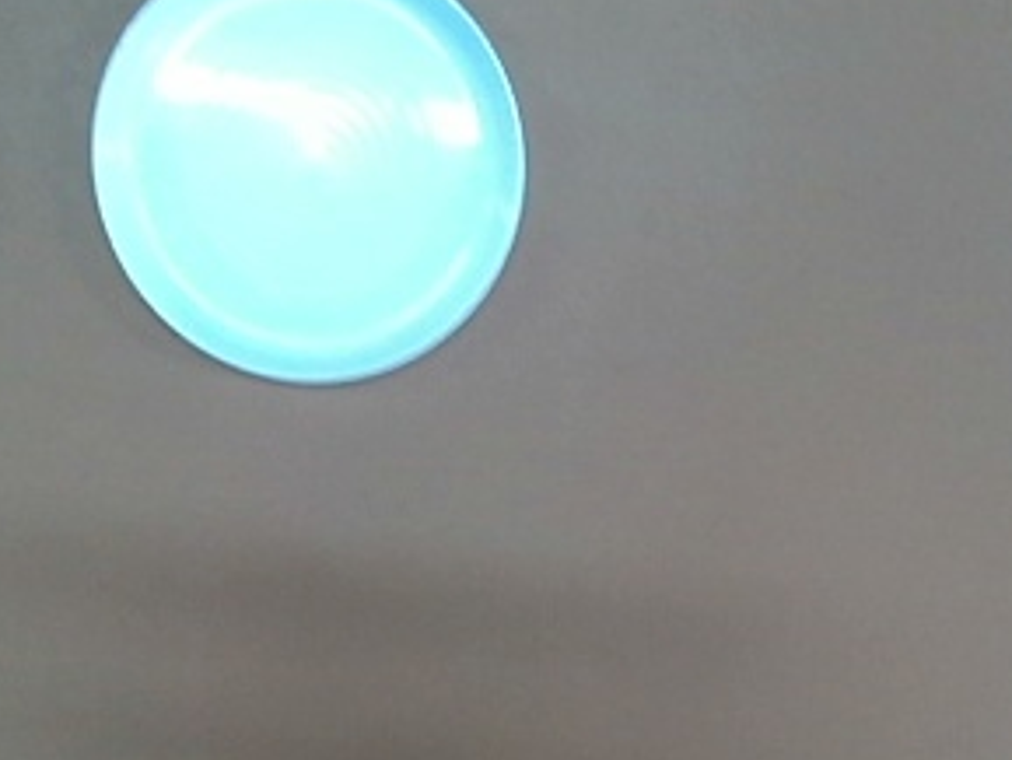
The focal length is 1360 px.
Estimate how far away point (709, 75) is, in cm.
60.5
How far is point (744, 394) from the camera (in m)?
0.639
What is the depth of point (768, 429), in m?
0.644
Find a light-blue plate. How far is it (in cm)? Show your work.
Position in the image: (302, 131)
Edge pixels: (92, 159), (523, 159)
Size in the image = 523 − 92 = 431 px
Physical size ≈ 18.6 cm
Depth = focal length × physical size / size in the image = 1360 × 18.6 / 431 = 58.7 cm
